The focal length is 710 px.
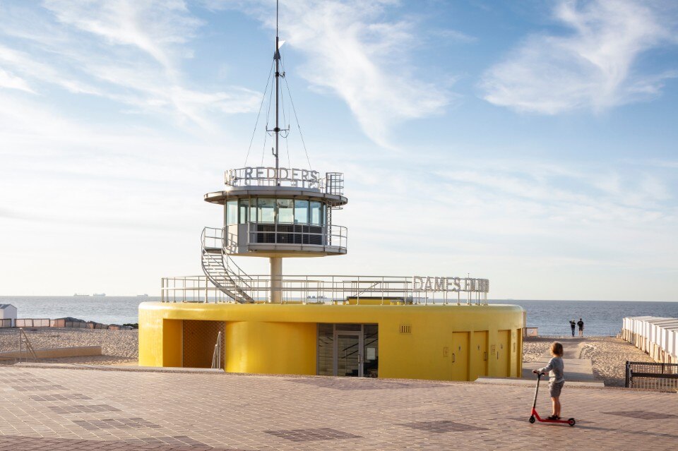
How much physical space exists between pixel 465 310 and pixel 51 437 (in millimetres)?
15732

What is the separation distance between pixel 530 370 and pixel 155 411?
20.8 meters

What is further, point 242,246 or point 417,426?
point 242,246

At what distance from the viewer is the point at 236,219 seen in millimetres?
26750

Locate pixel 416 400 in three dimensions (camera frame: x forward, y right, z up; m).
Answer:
(14.13, 1.54, -3.48)

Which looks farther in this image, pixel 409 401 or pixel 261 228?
pixel 261 228

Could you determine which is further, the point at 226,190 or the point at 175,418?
the point at 226,190

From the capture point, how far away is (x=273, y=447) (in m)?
9.65

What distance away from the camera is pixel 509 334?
26.3 meters

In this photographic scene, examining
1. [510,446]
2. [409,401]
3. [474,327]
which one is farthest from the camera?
[474,327]

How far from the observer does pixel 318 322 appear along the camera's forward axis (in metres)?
23.3

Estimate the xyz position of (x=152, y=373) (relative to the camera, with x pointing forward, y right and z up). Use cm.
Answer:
(1855, -487, -385)

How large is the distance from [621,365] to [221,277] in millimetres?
21837

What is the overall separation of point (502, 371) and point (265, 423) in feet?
53.1

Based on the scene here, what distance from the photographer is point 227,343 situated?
24219 millimetres

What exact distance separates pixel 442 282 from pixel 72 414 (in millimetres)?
14869

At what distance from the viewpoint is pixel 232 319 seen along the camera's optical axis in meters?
23.6

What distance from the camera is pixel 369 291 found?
80.5 ft

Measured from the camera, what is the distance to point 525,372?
96.6 feet

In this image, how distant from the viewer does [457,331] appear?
75.8 feet

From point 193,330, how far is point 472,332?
10325 mm

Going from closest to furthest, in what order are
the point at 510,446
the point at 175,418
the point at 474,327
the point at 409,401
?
the point at 510,446 < the point at 175,418 < the point at 409,401 < the point at 474,327

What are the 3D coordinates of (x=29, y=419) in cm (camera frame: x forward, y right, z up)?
(1142, -497, -312)
